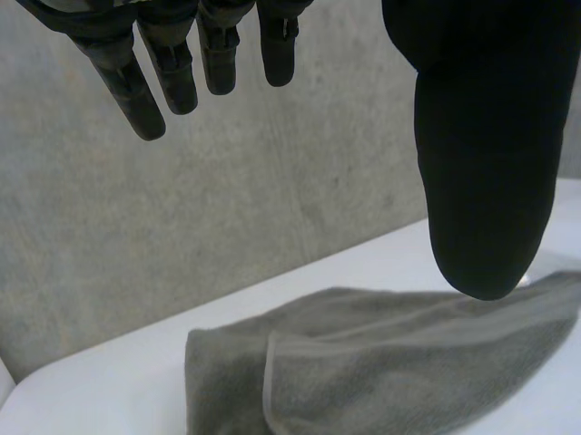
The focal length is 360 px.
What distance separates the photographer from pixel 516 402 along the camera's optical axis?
32.7 cm

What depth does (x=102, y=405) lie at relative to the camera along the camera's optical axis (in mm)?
480

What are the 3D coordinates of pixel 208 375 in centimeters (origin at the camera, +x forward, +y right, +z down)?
(38.0, -8.9, 16.7)

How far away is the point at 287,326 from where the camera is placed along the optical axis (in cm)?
50.5

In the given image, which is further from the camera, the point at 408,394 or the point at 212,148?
the point at 212,148

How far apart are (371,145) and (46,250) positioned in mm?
633

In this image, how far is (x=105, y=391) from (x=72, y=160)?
1.190 feet

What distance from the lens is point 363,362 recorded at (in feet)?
1.203

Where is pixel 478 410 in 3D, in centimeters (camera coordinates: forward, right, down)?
(32.5, 17.3, 17.6)

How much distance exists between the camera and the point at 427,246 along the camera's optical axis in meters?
0.690

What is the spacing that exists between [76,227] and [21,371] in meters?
0.269

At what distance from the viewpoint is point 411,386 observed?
13.84 inches

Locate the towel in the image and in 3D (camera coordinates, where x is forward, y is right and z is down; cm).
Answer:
(381,372), at (36.5, 9.3, 15.6)

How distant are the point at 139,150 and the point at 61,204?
0.153 m

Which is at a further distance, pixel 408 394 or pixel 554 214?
pixel 554 214

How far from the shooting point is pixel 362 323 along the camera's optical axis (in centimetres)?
48.8

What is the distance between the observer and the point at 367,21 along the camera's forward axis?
2.271ft

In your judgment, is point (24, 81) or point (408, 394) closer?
point (408, 394)
